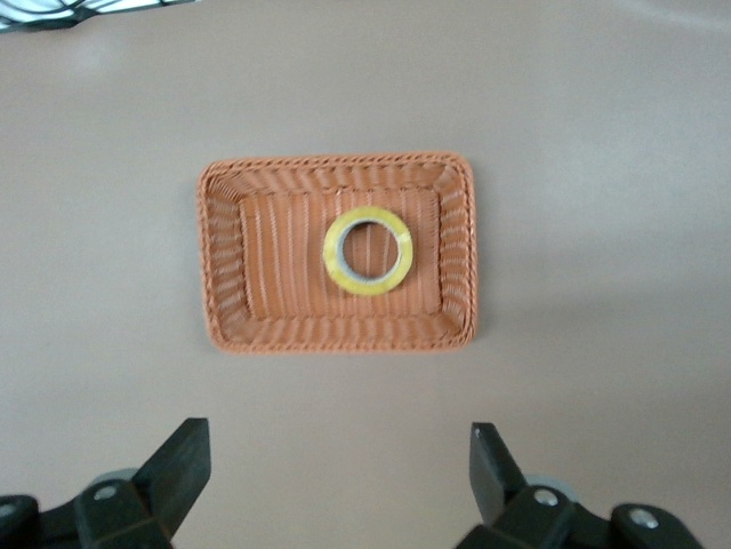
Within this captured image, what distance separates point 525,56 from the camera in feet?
1.895

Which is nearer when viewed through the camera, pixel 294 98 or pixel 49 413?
pixel 294 98

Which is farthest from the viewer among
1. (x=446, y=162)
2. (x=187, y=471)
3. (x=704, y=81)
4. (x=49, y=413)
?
(x=49, y=413)

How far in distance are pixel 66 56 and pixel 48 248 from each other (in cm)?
26.7

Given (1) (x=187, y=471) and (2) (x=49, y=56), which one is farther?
(2) (x=49, y=56)

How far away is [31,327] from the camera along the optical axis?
640 mm

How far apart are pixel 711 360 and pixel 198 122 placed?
77.6 cm

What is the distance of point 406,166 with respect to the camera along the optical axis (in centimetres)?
54.7

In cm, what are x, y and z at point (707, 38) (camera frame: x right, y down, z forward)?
(43.5, -30.9, 56.6)

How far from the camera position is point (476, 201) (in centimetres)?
59.7

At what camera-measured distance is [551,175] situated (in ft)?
1.936

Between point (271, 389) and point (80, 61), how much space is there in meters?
0.525

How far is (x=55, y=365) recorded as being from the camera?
0.644 meters

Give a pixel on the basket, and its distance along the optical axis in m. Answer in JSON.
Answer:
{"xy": [337, 344], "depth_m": 0.564}

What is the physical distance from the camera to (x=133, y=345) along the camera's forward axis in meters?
0.637

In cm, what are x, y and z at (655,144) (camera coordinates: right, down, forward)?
(37.8, -17.8, 58.0)

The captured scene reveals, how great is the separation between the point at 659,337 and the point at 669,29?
1.327ft

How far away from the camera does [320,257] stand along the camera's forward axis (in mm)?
610
